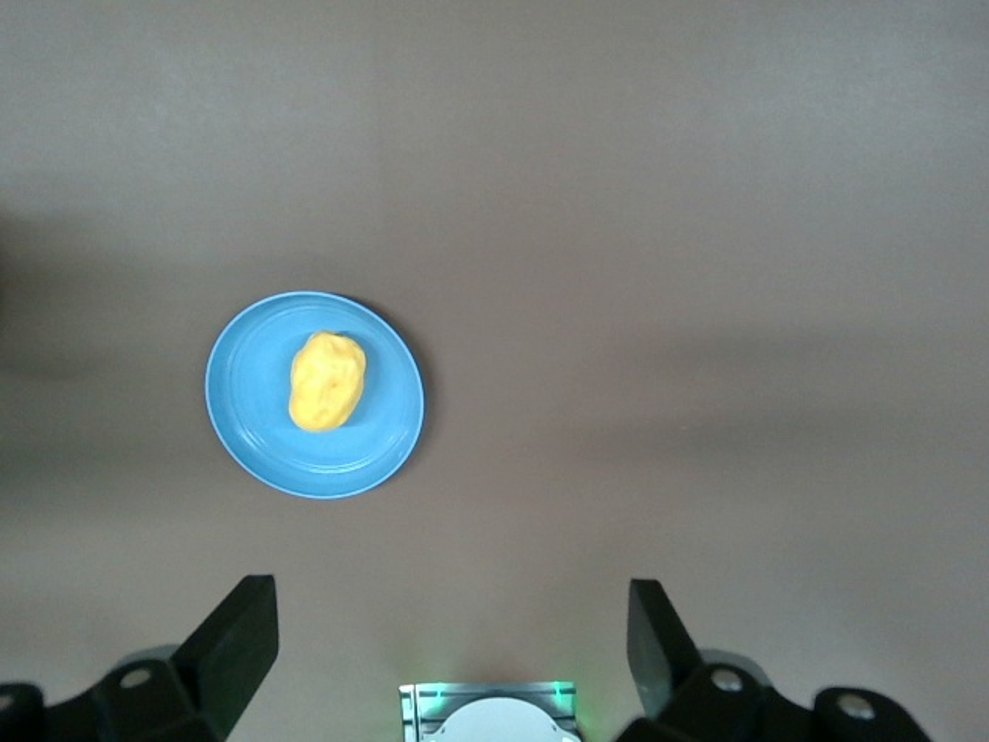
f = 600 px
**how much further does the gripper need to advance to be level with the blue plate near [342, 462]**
Around 0.405 meters forward.

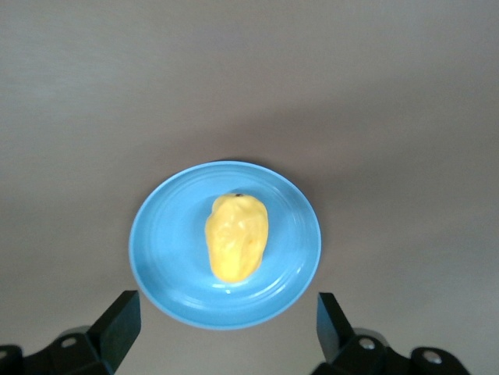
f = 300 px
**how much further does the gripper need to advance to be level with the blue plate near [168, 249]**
Around 0.156 meters forward.

